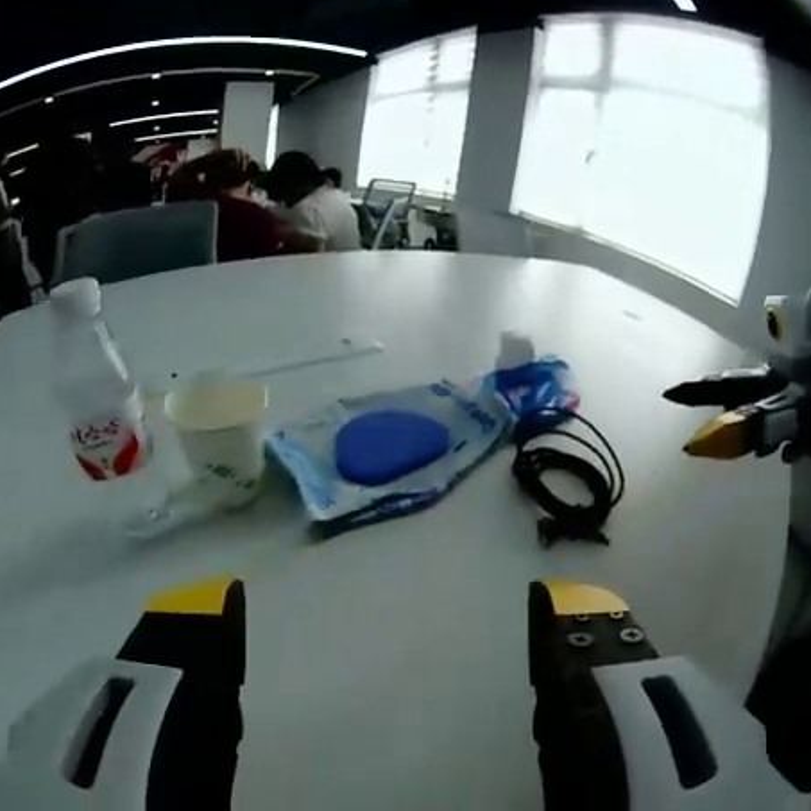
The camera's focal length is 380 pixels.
If the paper cup were shoved straight toward the blue disc, which way would it slide in the camera's view, left or right?
Options: right | left
Answer:
right
Which direction, as seen by the camera, would carry the blue disc toward the paper cup rather than away from it: right or left?
Options: left | right
Answer:
left
